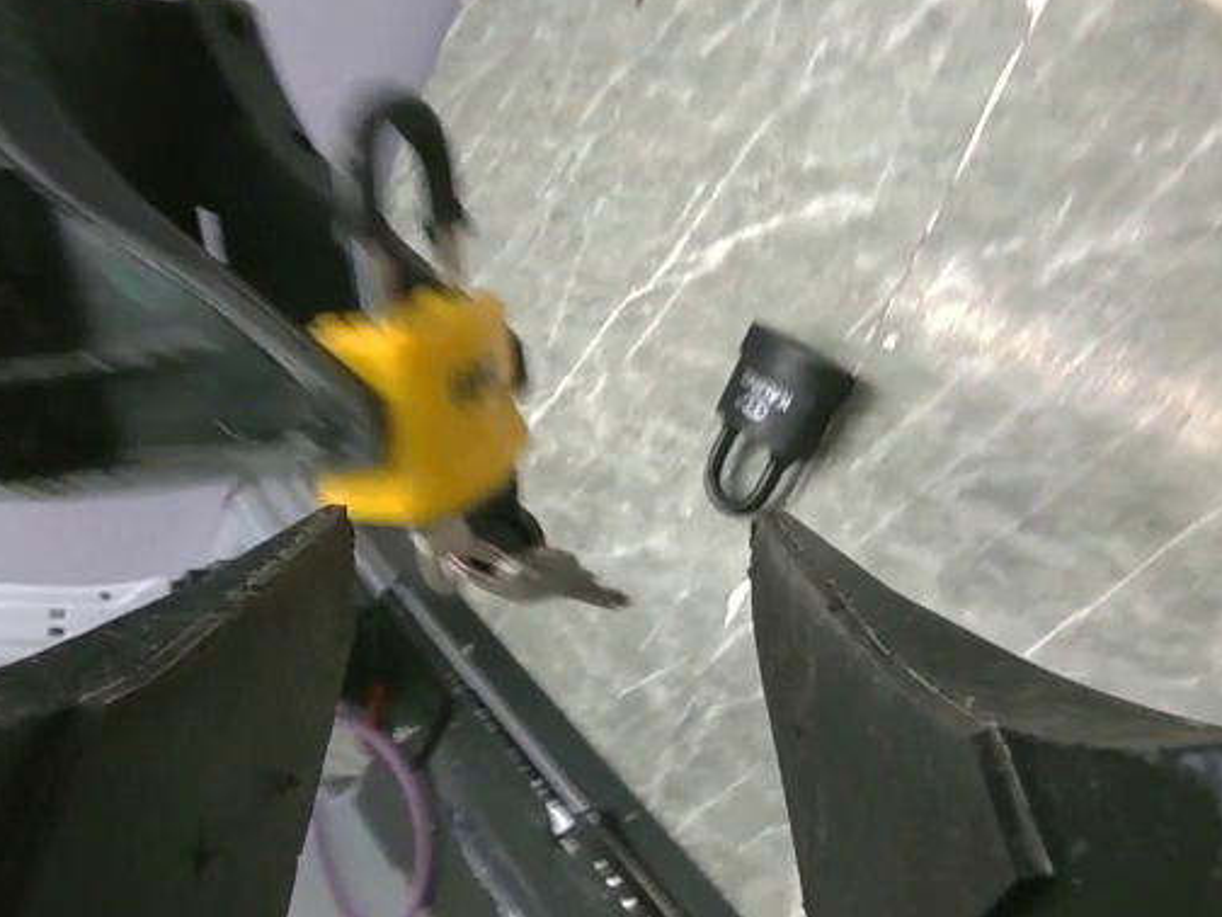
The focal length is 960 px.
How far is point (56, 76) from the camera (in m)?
0.198
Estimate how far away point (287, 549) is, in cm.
12.1
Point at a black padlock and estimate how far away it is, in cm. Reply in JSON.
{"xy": [779, 403], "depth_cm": 43.2}
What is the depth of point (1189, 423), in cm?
33.3
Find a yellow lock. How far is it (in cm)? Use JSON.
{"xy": [435, 355], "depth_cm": 17.2}
